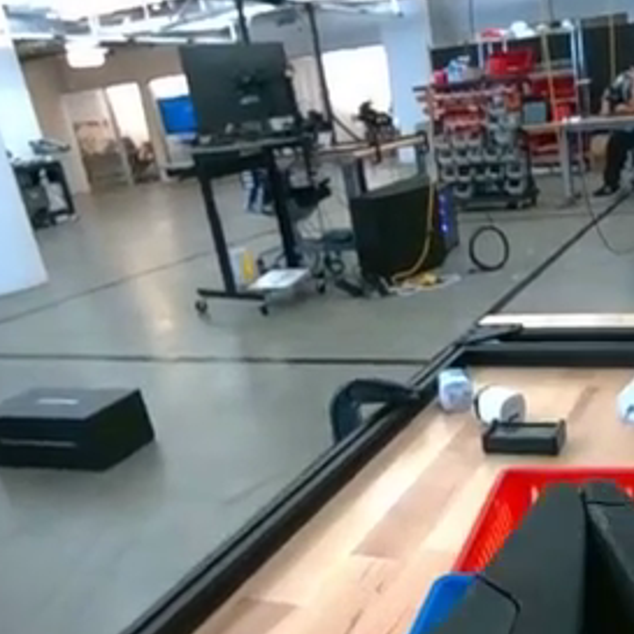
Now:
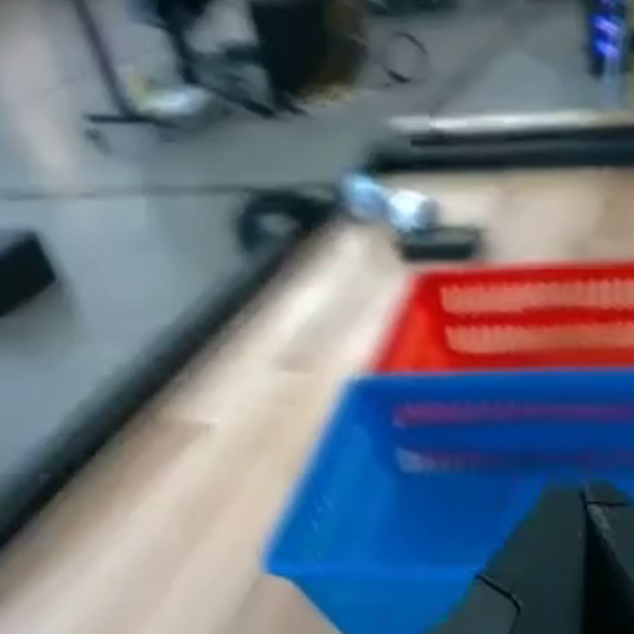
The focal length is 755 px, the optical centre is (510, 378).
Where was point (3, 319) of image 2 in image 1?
[100, 474]
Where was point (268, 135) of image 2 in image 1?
[358, 314]
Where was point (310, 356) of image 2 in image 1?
[396, 543]
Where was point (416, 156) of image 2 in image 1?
[503, 352]
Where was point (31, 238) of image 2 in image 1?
[135, 398]
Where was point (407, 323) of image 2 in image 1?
[490, 519]
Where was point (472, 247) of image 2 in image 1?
[554, 442]
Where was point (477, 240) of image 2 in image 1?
[559, 436]
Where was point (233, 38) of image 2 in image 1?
[334, 226]
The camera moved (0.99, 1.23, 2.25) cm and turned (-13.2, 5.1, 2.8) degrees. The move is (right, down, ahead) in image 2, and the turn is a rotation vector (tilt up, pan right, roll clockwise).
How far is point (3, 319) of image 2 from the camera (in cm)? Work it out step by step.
In image 1: (100, 474)
Lens distortion: too large to triangulate
Depth by eye ~ 234.5 cm
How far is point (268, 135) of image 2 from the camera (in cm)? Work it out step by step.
In image 1: (358, 314)
Lens distortion: small
With the camera's turn undone = (358, 314) rotated by (13.2, -5.1, -2.8) degrees = (270, 138)
Disparity in y = 138 - 135 = 3 px, too small to triangulate
Depth by eye ~ 356.1 cm
